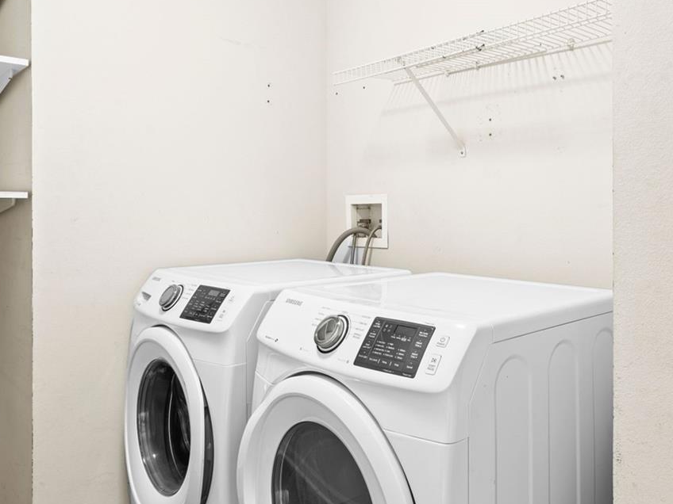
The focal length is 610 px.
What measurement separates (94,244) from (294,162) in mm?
853

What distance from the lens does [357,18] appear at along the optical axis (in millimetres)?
2493

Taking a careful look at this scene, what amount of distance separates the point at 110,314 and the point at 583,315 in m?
1.54

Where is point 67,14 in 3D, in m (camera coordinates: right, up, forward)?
(-0.83, 0.75, 2.02)

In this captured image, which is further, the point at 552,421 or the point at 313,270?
the point at 313,270

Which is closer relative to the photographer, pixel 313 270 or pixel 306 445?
pixel 306 445

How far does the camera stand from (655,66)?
101 centimetres

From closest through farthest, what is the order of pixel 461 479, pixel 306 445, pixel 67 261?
pixel 461 479
pixel 306 445
pixel 67 261

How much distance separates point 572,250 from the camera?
1.72m

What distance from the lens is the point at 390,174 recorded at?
237 cm

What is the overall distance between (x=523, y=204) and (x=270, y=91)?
117 cm

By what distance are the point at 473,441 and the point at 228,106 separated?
1.72 m

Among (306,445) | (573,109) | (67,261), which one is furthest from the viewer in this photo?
(67,261)

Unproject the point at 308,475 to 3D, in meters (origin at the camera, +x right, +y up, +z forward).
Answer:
(-0.05, -0.50, 1.39)

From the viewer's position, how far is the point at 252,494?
4.75 feet

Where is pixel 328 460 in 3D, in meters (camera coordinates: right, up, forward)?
(-0.01, -0.45, 1.34)

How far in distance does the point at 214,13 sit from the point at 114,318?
3.82ft

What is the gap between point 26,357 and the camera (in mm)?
2059

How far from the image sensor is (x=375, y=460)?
1.14 m

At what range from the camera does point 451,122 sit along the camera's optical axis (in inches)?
83.0

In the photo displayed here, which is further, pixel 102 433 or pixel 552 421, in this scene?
pixel 102 433

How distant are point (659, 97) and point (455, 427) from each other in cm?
69

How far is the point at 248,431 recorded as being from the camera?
1436mm
